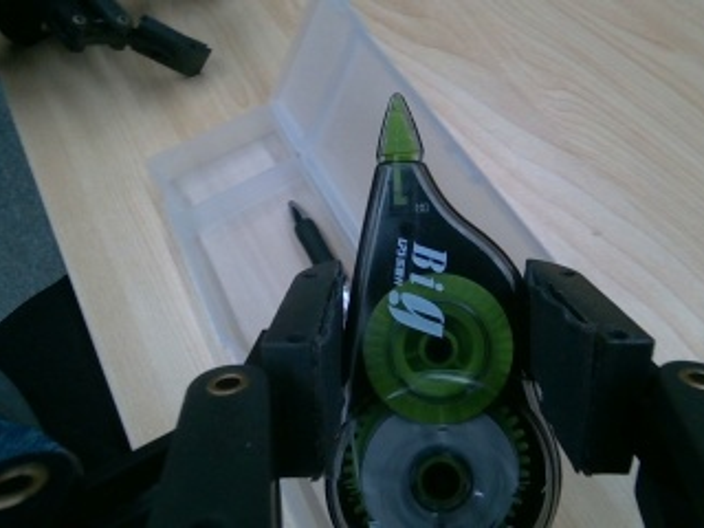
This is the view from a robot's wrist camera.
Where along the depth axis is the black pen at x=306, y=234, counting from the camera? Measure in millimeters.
The black pen at x=306, y=234 sits 236 mm from the camera.
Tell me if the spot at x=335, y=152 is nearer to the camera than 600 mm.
Yep
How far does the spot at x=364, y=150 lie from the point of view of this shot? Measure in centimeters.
The spot at x=364, y=150 is at a depth of 26.6 cm.
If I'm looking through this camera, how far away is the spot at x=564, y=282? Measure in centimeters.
The spot at x=564, y=282 sits 8.5 cm from the camera.
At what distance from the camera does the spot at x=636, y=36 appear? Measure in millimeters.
From the viewpoint of this photo, the spot at x=636, y=36 is 272 mm away.
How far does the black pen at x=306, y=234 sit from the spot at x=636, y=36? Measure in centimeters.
The actual distance between the spot at x=636, y=36 and the black pen at x=306, y=234 is close to 23.1 cm.
